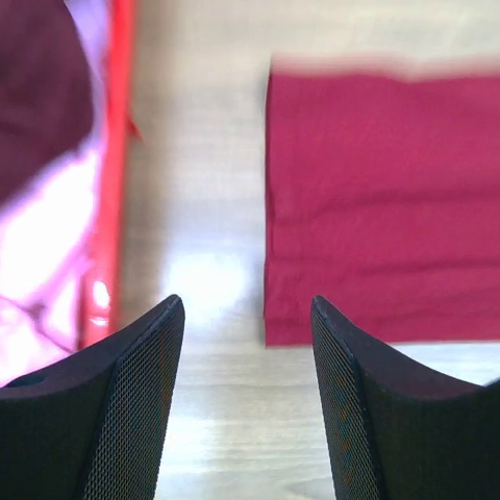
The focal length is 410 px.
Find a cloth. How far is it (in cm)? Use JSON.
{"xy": [429, 200], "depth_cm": 35.0}
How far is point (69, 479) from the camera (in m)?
0.068
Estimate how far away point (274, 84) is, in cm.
35.8
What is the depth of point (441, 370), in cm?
33.4
